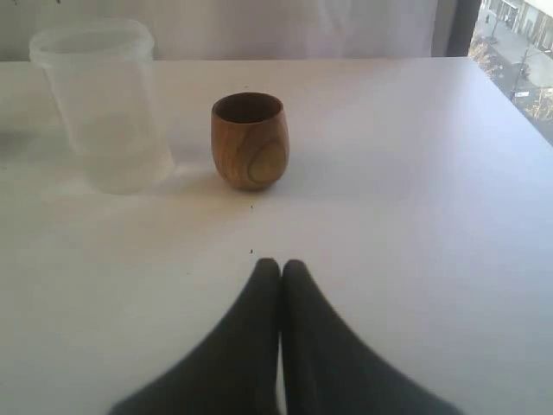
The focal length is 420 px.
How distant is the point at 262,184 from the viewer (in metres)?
0.45

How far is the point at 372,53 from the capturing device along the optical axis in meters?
0.79

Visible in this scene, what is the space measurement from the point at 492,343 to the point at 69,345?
0.31m

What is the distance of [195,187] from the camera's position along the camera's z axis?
47.0cm

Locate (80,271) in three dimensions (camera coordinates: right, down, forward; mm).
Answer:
(-169, 71, 373)

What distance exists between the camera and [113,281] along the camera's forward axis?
0.36 m

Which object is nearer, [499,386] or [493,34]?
[499,386]

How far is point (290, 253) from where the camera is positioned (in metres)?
0.38

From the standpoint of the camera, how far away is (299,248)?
0.39 meters

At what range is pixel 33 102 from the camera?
25.85 inches

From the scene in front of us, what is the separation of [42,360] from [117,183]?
0.645ft

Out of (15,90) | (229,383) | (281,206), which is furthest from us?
(15,90)

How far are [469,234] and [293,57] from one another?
0.51 m

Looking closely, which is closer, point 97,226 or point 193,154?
point 97,226

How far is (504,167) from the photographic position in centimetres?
48.8

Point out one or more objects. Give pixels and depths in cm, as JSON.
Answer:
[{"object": "frosted cup", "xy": [104, 104], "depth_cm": 39.6}, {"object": "wooden cup", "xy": [249, 140], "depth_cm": 41.2}]

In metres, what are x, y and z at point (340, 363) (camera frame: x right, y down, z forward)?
(0.011, 0.028, 0.069)

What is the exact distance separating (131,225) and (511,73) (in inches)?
62.98
